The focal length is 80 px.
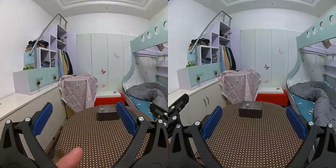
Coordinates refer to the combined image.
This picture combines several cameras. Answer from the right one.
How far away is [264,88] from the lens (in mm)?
1905

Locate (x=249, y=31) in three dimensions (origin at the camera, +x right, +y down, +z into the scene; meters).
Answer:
(-0.074, -1.263, 1.649)

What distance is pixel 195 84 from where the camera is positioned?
85.6cm

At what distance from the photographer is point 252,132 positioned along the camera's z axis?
0.35 meters

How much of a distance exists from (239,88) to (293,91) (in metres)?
1.01

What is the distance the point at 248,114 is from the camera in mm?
454

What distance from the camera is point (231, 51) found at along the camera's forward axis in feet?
5.50

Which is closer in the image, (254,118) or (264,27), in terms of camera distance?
(254,118)

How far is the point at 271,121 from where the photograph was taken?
1.354 ft

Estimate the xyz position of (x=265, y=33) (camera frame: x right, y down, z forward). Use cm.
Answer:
(31.7, -117.8, 159.8)

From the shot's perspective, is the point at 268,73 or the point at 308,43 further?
the point at 268,73

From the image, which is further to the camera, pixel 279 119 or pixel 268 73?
pixel 268 73

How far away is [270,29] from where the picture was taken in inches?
60.77

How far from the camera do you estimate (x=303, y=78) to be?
66.56 inches

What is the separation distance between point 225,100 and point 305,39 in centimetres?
189.4

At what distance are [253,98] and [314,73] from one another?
1675mm

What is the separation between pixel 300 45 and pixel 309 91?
39.31 inches
